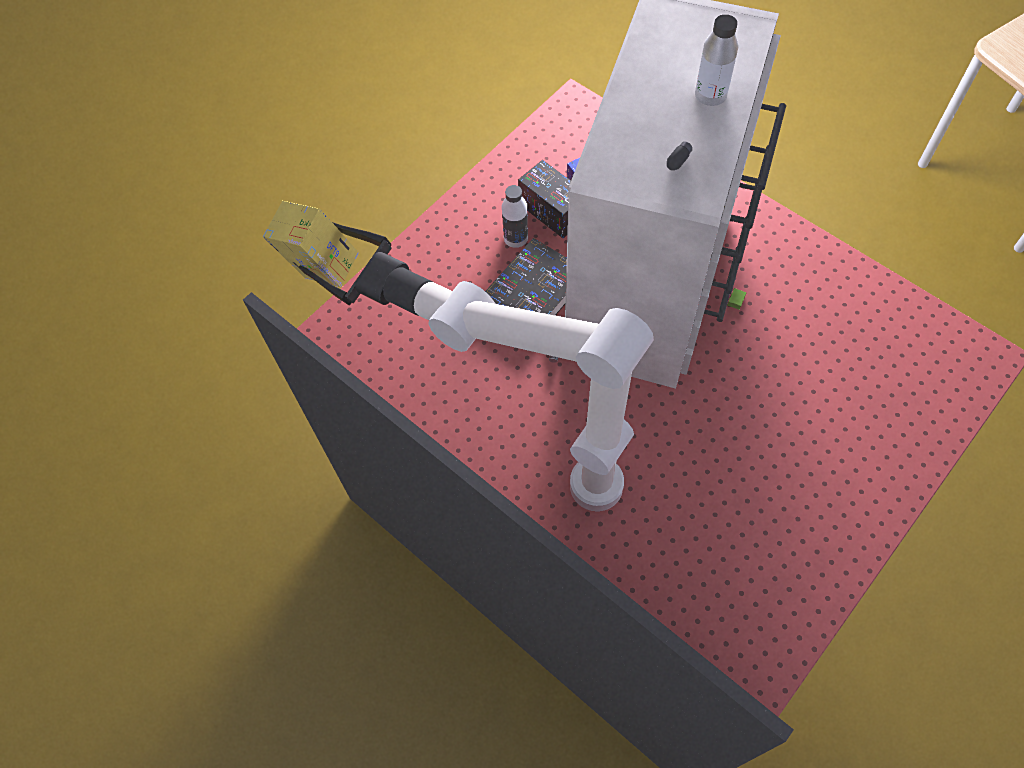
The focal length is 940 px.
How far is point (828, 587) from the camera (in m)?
1.485
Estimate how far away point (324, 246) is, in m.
1.442
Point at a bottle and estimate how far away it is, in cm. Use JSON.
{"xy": [717, 62], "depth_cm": 126.3}
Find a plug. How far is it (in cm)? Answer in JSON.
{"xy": [679, 156], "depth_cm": 126.8}
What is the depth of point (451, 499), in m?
1.577
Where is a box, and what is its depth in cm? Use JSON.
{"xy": [547, 196], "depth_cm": 176.1}
